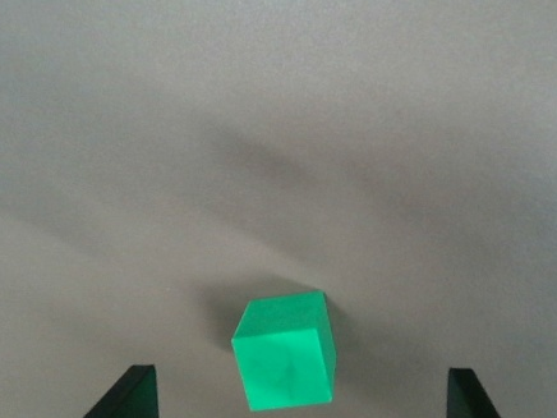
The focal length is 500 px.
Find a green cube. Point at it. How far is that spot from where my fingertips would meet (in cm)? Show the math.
Where the fingertips would meet: at (299, 397), depth ≈ 16.4 cm
Green cube: at (286, 352), depth ≈ 18.8 cm
Forward = object depth - fingertip depth = 18.8 - 16.4 = 2.4 cm
Right of the fingertips ≈ -0.6 cm
Down from the fingertips ≈ -0.8 cm
Distance = √(forward² + right² + down²) = √(2.4² + (-0.6)² + (-0.8)²) = 2.6 cm
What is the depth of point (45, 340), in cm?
23.7
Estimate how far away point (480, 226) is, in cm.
20.8
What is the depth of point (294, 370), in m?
0.189
